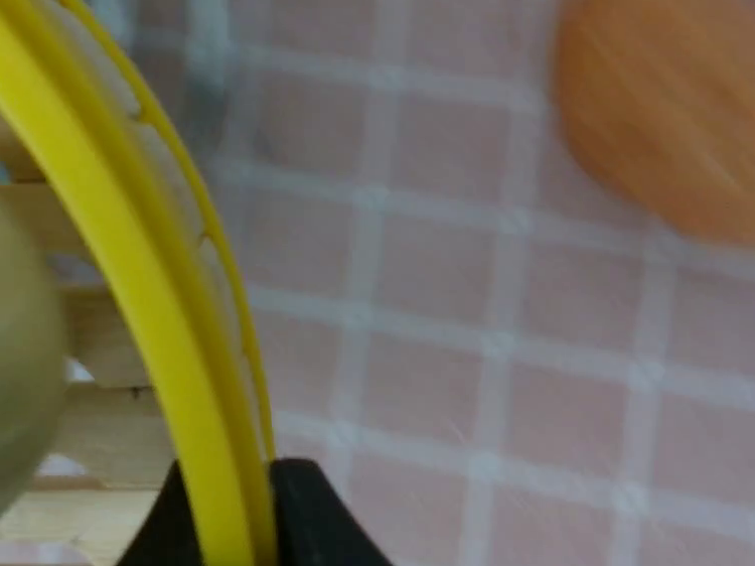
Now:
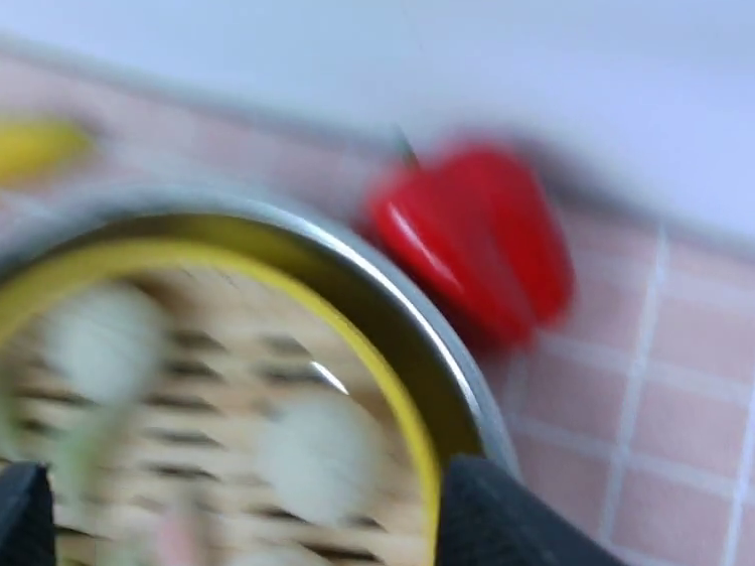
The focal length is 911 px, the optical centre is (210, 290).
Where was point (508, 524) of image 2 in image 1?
on the gripper
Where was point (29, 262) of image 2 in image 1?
out of view
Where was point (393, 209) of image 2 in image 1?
out of view
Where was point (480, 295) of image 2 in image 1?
out of view
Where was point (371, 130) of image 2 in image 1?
out of view
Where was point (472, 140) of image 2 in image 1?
out of view
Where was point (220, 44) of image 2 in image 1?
out of view
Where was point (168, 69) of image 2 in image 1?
out of view
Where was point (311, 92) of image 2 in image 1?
out of view
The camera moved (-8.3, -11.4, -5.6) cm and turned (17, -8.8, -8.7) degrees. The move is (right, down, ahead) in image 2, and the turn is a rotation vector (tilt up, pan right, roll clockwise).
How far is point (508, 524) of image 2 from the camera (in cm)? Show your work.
Same point in image 1: it moves with the camera, so can't triangulate
Depth by eye ~ 9.5 cm
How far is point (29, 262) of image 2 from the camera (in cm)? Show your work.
Same point in image 1: out of view, so can't triangulate
Depth by eye ~ 39.5 cm
